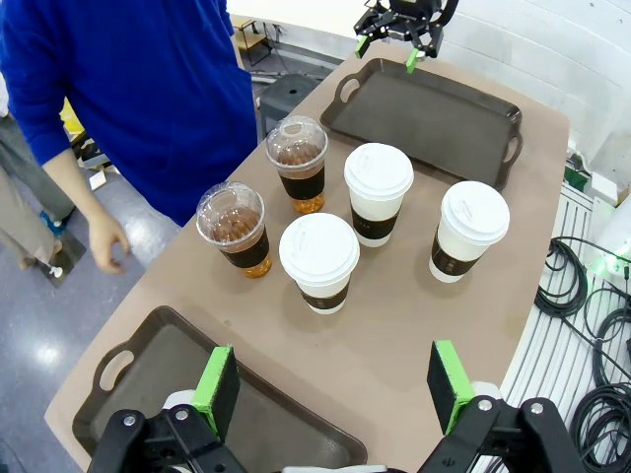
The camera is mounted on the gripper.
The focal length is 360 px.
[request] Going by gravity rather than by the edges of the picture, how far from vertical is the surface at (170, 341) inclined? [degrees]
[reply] 89
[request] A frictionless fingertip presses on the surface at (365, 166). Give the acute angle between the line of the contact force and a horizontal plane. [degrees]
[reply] 87
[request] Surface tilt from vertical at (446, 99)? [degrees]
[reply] 88
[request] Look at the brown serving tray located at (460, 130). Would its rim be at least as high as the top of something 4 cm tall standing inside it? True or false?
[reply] false
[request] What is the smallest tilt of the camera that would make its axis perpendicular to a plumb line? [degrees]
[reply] 60
